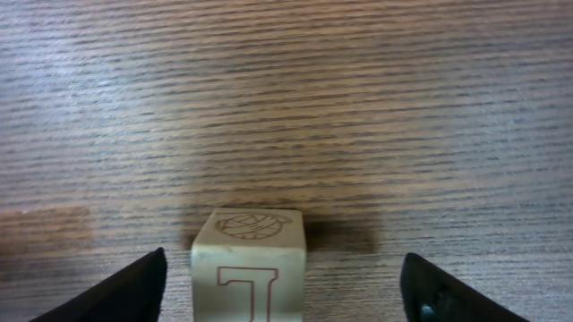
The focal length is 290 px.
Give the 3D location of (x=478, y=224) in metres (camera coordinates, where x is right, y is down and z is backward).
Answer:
(0.071, 0.024, -0.105)

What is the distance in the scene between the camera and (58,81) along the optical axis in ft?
0.315

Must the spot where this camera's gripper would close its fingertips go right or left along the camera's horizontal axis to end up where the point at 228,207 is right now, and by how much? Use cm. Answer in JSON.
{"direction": "left", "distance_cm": 2.0}

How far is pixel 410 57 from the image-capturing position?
94 millimetres

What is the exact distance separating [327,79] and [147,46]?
59mm

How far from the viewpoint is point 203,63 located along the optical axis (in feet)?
0.310

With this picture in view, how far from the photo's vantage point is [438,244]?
4.19 inches

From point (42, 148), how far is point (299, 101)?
0.298 feet

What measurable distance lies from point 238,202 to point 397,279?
0.067m

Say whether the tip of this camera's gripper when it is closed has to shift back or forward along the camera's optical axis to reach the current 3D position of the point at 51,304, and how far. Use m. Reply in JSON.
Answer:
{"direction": "forward", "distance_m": 0.018}

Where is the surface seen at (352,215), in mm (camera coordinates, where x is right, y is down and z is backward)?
(25, 20, -104)

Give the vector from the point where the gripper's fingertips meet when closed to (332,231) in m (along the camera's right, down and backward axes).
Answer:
(0.018, -0.009, -0.011)

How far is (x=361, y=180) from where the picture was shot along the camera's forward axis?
0.334 ft

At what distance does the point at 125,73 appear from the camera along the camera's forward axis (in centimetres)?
9.5

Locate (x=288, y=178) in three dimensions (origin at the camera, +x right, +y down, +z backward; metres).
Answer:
(0.002, 0.006, -0.102)

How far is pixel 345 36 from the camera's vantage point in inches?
3.64

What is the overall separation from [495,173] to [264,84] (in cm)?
8.6

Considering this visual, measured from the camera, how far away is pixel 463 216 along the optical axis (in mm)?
104

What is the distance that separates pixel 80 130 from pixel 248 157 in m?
0.059

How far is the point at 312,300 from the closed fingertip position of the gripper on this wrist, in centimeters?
2.8

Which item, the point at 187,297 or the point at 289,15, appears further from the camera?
the point at 187,297

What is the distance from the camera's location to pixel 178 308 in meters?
0.113
